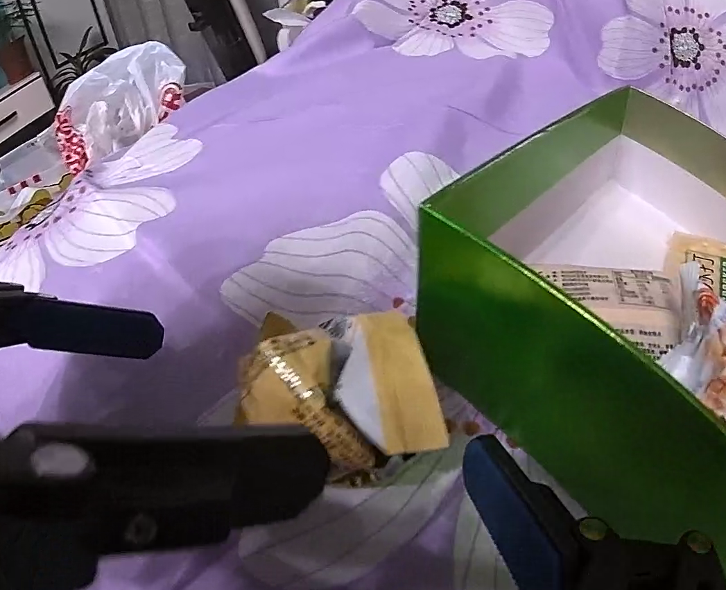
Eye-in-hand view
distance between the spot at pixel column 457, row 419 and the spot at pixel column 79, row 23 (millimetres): 2404
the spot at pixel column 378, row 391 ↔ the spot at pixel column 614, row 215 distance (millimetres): 200
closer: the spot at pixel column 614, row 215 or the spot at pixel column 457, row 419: spot at pixel column 457, row 419
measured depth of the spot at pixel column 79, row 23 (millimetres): 1463
